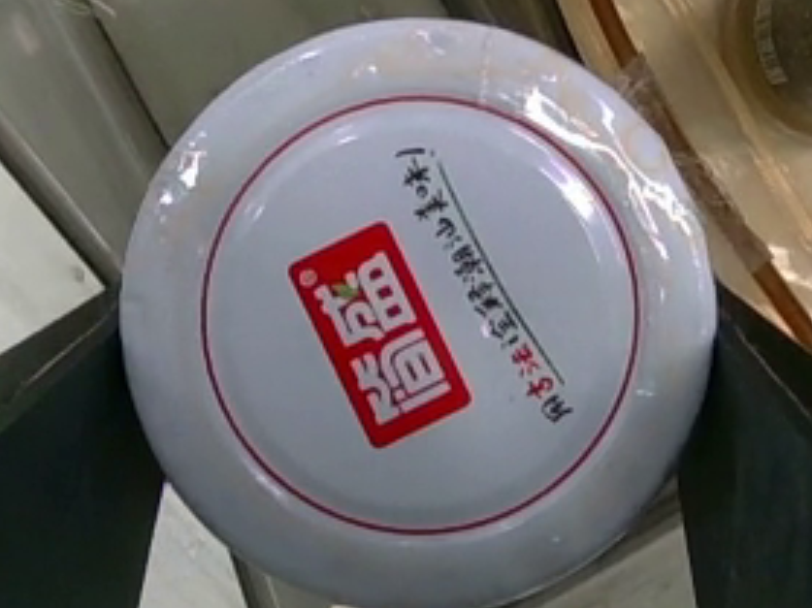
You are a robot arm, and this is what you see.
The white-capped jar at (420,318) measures 6.1 centimeters across.
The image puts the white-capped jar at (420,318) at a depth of 11.6 centimeters.
